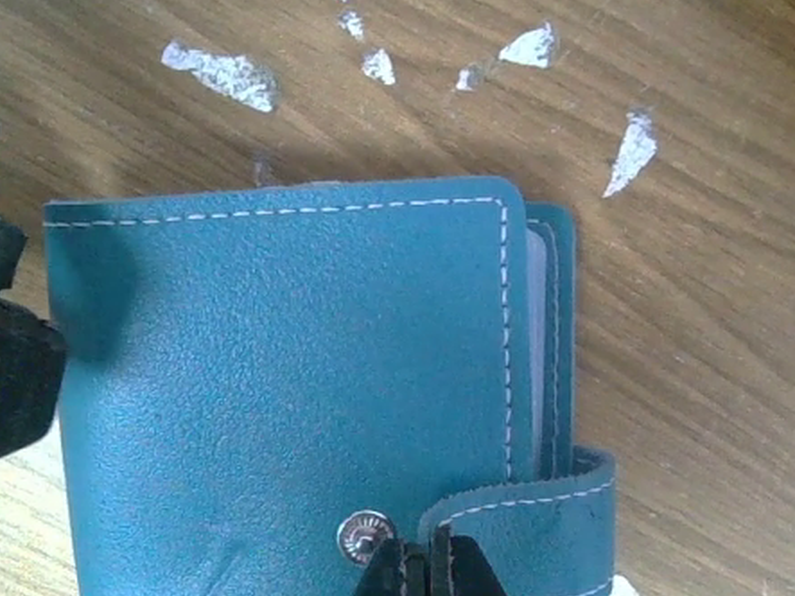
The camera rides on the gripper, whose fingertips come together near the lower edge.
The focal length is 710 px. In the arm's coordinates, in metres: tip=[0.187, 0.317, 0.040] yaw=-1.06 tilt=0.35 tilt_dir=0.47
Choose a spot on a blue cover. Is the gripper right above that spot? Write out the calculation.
Blue cover: pixel (300, 359)
Where the gripper would land: (425, 502)
Error right in the image: about -0.018 m
Error up in the image: about 0.029 m
Image right, in the arm's axes = (cos(yaw), sin(yaw)) = (cos(-1.06), sin(-1.06)) = (0.489, -0.872)
Image up, in the arm's axes = (-sin(yaw), cos(yaw)) = (0.872, 0.489)
Move = error right * image right + error up * image up = -0.018 * (0.489, -0.872) + 0.029 * (0.872, 0.489) = (0.016, 0.030) m
Target = tip + move = (0.187, 0.317) + (0.016, 0.030) = (0.203, 0.347) m
Distance to move = sqrt(0.016^2 + 0.030^2) = 0.034 m
Lined up (within 0.02 m)? 0.034 >= 0.02, so no
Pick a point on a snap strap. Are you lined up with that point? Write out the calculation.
Snap strap: pixel (542, 532)
Where the gripper would land: (425, 502)
Error right in the image: about 0.017 m
Error up in the image: about 0.003 m
Image right, in the arm's axes = (cos(yaw), sin(yaw)) = (cos(-1.06), sin(-1.06)) = (0.489, -0.872)
Image up, in the arm's axes = (-sin(yaw), cos(yaw)) = (0.872, 0.489)
Move = error right * image right + error up * image up = 0.017 * (0.489, -0.872) + 0.003 * (0.872, 0.489) = (0.011, -0.013) m
Target = tip + move = (0.187, 0.317) + (0.011, -0.013) = (0.198, 0.304) m
Distance to move = sqrt(0.011^2 + (-0.013)^2) = 0.017 m
Lined up (within 0.02 m)? 0.017 < 0.02, so yes
